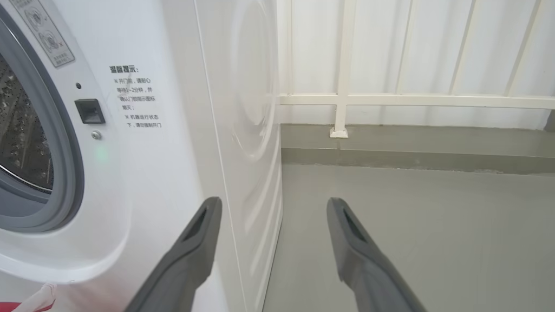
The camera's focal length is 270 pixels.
I need to know if the rail at (433, 100) is closer than 90 inches to the camera. True or false?
=> true
For this image, determine the depth of the spot at (369, 301). Report lengths in inches. Digits only.
=> 3
Distance between the spot at (301, 101) and the rail at (433, 100) please
Report lengths in inches. Digits only.
=> 21
Roughly how far is the spot at (482, 94) from the spot at (263, 161) in the actual scene? Report lengths in inches. Digits only.
=> 42
